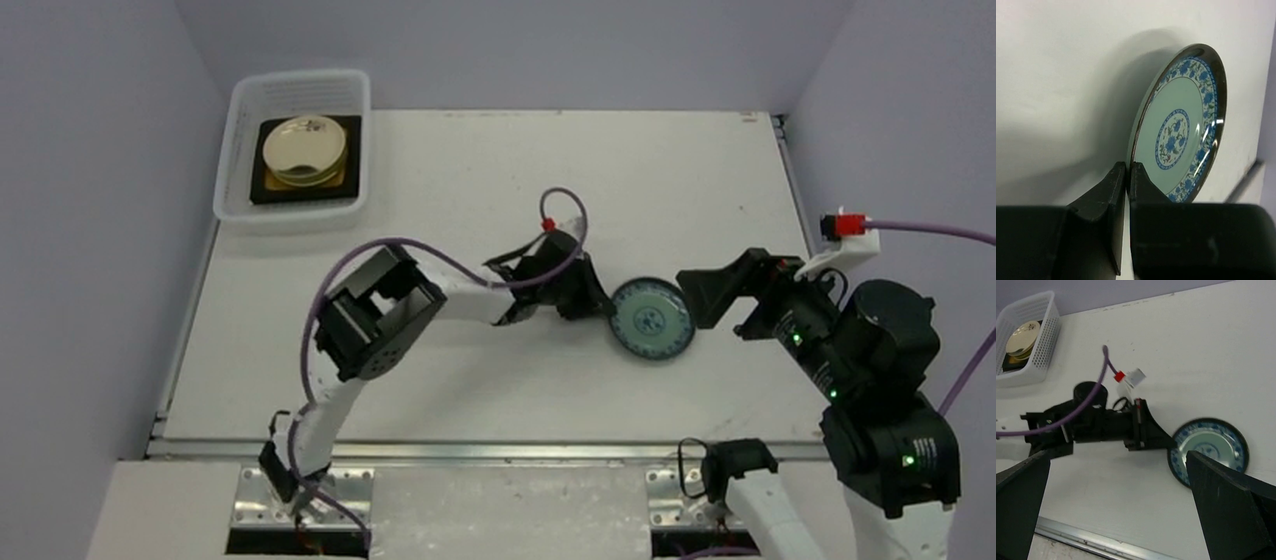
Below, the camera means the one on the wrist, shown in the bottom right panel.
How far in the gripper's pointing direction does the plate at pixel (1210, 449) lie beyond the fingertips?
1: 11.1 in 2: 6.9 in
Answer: 2: 6.9 in
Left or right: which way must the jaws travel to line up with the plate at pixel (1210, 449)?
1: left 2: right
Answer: 2: right
